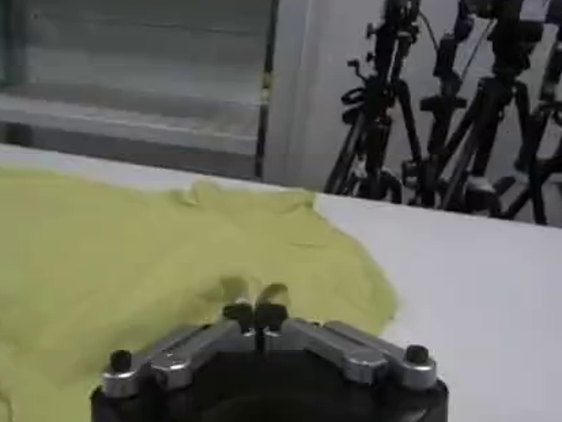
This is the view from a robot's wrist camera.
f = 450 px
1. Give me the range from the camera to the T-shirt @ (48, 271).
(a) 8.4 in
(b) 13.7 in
(b) 13.7 in
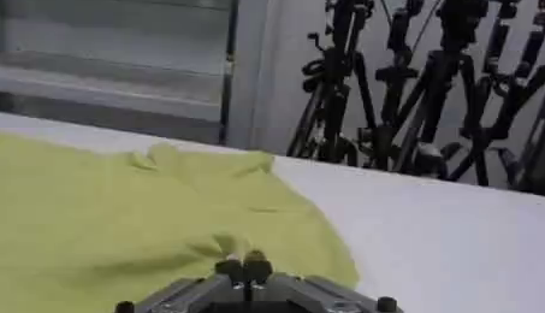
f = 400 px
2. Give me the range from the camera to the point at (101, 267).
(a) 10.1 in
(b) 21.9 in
(a) 10.1 in
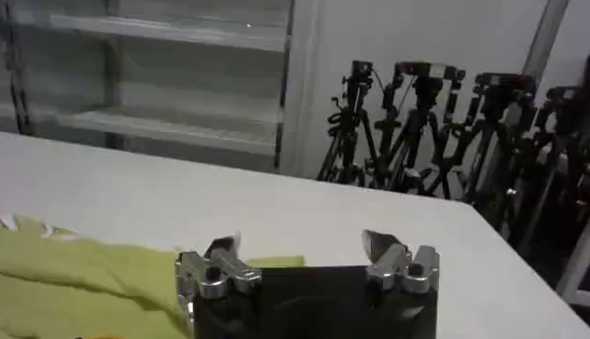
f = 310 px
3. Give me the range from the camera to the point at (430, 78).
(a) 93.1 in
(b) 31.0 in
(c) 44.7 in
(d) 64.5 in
(c) 44.7 in
